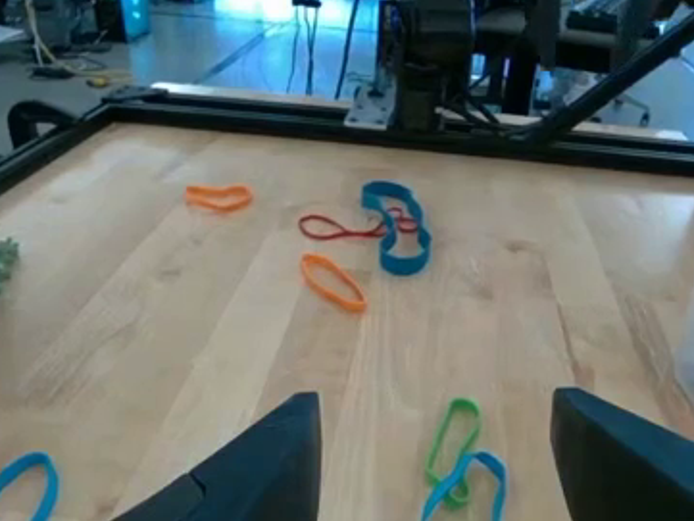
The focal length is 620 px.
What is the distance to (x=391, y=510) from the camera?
28.6cm

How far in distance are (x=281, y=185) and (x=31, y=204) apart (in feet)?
0.718

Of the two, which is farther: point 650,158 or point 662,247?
point 650,158

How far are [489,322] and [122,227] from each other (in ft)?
1.004

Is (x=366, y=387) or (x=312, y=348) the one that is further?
(x=312, y=348)

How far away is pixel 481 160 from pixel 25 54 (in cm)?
427.1

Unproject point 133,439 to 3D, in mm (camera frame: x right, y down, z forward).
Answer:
(-110, 92, 320)

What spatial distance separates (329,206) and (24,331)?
27.4cm

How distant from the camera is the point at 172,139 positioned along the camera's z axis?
2.323ft

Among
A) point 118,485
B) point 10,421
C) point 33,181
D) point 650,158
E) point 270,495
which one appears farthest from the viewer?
point 650,158

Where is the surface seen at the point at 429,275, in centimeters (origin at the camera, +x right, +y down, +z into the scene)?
(6.4, 1.2, 47.5)

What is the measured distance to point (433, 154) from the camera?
0.706 m

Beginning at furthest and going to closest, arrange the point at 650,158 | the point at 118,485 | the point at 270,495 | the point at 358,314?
1. the point at 650,158
2. the point at 358,314
3. the point at 118,485
4. the point at 270,495

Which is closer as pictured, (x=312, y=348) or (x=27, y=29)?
(x=312, y=348)

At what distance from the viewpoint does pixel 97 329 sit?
400 millimetres

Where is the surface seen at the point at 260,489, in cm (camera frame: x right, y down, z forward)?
(-1.0, 2.6, 6.9)

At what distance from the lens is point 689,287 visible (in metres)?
0.477

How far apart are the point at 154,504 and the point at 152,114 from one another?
740mm

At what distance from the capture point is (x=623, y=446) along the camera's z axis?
7.8 cm

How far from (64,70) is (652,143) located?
12.463ft

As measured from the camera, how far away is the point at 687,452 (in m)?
0.074

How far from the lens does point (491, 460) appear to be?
0.311m

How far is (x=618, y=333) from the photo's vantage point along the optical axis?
42.0cm
